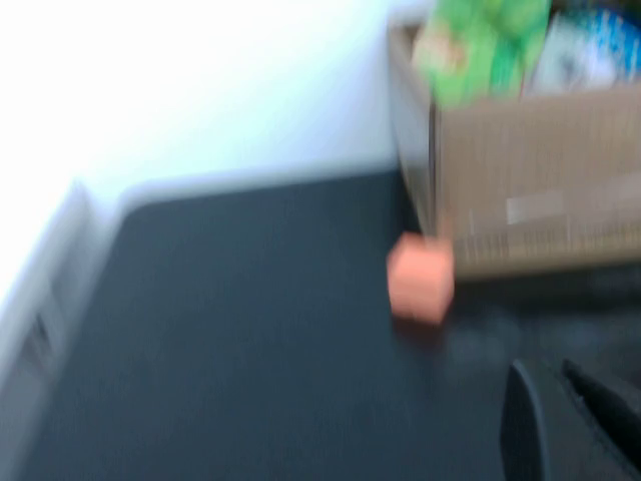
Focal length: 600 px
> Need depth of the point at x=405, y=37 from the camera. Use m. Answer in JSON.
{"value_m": 0.552}
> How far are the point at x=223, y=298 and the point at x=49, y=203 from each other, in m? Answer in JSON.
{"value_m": 0.241}
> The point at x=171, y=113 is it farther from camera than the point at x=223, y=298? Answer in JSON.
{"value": true}
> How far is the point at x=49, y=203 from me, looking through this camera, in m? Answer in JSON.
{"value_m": 0.602}
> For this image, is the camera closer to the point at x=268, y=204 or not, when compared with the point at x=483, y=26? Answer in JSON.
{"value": false}
